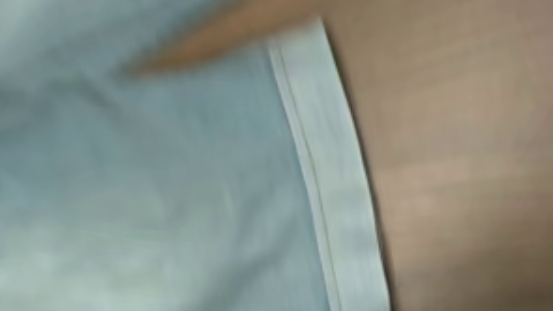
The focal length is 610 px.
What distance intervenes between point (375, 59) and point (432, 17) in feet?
0.123

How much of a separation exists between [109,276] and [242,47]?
17.4 cm

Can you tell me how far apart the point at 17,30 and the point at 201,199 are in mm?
186

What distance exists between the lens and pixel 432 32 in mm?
344

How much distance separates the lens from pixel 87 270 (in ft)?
1.334

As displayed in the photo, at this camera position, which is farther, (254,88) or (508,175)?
(254,88)

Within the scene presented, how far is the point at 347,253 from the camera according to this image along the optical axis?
35.1 cm

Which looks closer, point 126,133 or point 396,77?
point 396,77

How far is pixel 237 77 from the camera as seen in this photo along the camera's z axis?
379mm

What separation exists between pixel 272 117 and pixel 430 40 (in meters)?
0.100

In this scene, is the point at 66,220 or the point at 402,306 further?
the point at 66,220

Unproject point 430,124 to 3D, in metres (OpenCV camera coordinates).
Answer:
(0.085, -0.017, 0.341)

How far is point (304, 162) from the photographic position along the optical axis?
363 mm

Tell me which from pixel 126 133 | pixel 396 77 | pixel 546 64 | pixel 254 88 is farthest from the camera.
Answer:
pixel 126 133

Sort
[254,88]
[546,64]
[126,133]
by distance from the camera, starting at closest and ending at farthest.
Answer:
[546,64] < [254,88] < [126,133]

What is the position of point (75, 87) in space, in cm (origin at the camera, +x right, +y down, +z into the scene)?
(-13.7, -4.6, 41.7)

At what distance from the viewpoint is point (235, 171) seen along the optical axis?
37.6 cm

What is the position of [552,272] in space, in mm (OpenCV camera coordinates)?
(145, 62, 316)

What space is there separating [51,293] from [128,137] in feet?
0.404

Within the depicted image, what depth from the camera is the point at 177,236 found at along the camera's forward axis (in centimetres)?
38.7

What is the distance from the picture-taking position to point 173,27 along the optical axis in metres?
0.396

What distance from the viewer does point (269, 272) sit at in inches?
14.41

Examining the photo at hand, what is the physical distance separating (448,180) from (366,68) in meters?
0.079
